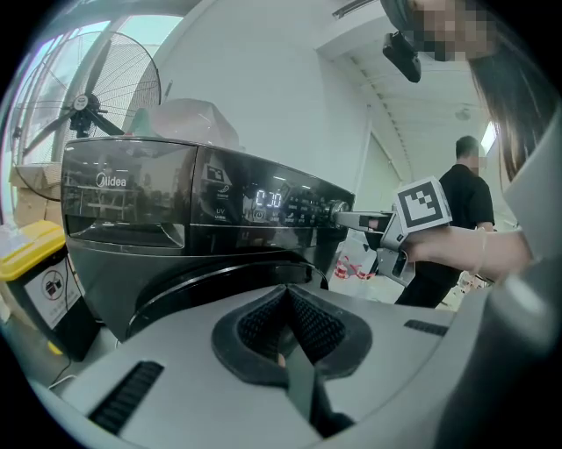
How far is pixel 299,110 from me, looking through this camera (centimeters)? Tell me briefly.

The range from the camera to pixel 299,110 is 90.4 cm.

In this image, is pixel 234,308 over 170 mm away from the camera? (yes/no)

no

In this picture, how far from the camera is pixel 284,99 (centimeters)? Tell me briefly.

Pixel 284,99 lies at roughly 80.6 cm from the camera.

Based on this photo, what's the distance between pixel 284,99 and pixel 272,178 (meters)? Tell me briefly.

Taking depth into account, pixel 284,99 and pixel 272,178 are 1.088 m apart.

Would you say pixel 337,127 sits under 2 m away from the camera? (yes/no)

yes

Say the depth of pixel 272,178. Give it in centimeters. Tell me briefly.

Pixel 272,178 has a depth from the camera of 17.9 cm.

